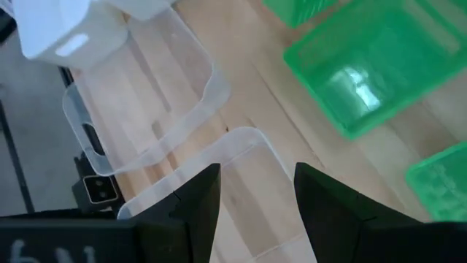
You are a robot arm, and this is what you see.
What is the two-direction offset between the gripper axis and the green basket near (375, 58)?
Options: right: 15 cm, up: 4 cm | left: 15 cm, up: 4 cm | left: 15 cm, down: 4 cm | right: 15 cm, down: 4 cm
right: 15 cm, up: 4 cm
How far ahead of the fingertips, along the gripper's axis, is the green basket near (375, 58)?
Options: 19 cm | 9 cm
19 cm
